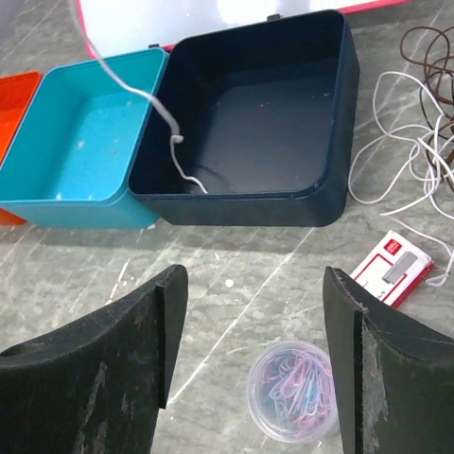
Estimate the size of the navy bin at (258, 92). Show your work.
Physical span ≈ 19.1 cm
Edge pixels: (151, 116), (354, 119)
Span in pixels = √((354 - 151)² + (119 - 116)²) = 203 px
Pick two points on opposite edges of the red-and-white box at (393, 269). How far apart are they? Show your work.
Physical span ≈ 3.9 cm
Edge pixels: (373, 251), (414, 288)
Span in pixels = √((414 - 373)² + (288 - 251)²) = 55 px
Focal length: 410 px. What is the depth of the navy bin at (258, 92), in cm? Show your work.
Distance from the camera = focal length · physical span / span in pixels = 410 · 19.1 / 203 = 38.6 cm
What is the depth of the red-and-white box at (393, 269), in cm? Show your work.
Distance from the camera = focal length · physical span / span in pixels = 410 · 3.9 / 55 = 29.1 cm
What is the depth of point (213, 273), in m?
0.361
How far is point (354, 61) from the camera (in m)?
0.368
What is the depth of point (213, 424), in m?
0.307
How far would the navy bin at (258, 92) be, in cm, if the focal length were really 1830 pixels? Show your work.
Distance from the camera = focal length · physical span / span in pixels = 1830 · 19.1 / 203 = 172.2 cm
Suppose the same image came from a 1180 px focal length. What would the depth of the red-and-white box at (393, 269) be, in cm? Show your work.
Distance from the camera = focal length · physical span / span in pixels = 1180 · 3.9 / 55 = 83.7 cm
